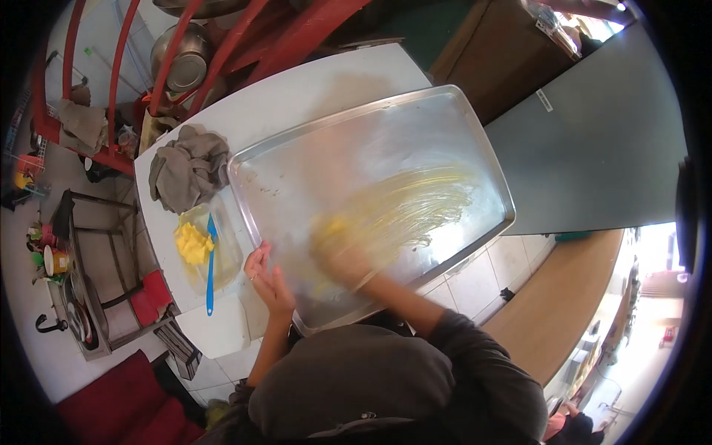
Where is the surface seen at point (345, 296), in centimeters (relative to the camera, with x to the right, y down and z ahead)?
(-0.3, 15.8, 43.2)

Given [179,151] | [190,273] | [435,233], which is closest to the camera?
[179,151]

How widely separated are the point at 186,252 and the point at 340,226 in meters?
0.300

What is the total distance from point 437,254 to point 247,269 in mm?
384

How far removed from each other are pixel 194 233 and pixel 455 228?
0.561 m

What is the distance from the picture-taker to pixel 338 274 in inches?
15.72

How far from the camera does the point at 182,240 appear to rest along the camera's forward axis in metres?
0.357

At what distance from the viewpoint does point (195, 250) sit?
349 mm

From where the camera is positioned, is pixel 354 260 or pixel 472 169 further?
pixel 472 169

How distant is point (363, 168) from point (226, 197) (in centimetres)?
28.8

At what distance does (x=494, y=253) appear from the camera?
1.360m

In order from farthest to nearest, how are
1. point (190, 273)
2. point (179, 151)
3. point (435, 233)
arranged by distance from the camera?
point (435, 233), point (190, 273), point (179, 151)

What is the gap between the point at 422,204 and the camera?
0.472 m

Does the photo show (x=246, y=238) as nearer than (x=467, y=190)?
Yes

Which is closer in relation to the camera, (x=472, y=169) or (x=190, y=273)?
(x=190, y=273)

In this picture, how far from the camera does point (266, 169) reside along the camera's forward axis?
0.430m

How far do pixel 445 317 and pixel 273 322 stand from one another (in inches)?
11.50

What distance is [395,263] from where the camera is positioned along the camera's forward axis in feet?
1.490

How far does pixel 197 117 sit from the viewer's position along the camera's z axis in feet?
1.370

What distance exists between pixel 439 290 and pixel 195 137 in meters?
1.428

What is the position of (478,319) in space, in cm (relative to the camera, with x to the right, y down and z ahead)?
(89.5, 70.0, 125.1)

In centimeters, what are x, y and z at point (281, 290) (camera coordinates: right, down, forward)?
(-10.2, 11.5, 33.2)

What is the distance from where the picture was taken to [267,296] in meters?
0.334
